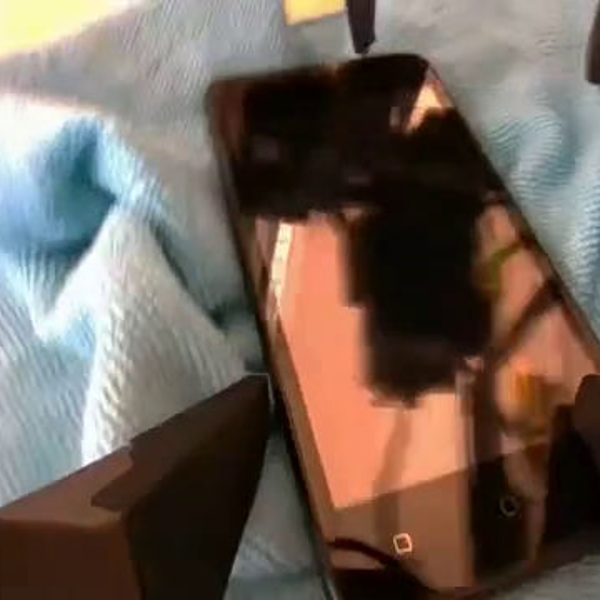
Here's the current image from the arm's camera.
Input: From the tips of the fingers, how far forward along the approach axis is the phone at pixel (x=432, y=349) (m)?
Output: Around 0.013m forward.
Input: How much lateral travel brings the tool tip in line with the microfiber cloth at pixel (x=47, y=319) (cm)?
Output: Roughly 8.9cm to the left.
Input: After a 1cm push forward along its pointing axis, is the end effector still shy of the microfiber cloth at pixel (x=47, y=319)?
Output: Yes.
